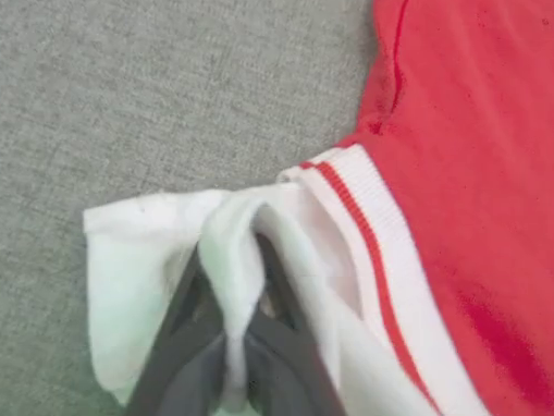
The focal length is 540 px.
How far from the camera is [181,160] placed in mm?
121

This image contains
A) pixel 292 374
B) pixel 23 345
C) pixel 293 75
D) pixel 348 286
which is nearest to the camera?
pixel 292 374

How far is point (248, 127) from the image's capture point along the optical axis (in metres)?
0.130

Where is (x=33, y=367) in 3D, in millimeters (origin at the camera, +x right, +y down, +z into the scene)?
(-46, 30, 95)

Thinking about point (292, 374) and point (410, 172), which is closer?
point (292, 374)

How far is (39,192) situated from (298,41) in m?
0.081

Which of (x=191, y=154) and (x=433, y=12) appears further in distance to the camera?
(x=433, y=12)

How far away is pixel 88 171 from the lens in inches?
4.43

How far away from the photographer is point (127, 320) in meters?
0.100

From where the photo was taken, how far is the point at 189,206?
0.113 m

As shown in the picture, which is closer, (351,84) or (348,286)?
(348,286)

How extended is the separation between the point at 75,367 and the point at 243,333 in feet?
0.132

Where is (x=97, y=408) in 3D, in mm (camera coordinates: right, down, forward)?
(-34, 38, 96)

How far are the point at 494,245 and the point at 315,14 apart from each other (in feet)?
0.260

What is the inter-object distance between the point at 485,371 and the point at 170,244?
0.075 m

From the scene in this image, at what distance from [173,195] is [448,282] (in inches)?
2.60

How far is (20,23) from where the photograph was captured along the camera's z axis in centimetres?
12.3

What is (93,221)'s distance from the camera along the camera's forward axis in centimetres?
10.6

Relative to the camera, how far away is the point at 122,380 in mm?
96

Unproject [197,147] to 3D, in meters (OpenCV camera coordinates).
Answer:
(-0.019, -0.014, 0.123)

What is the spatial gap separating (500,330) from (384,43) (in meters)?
0.080

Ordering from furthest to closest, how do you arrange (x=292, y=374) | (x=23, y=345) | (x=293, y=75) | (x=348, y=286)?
(x=293, y=75) > (x=348, y=286) > (x=23, y=345) > (x=292, y=374)

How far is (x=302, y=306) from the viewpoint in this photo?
0.294 feet
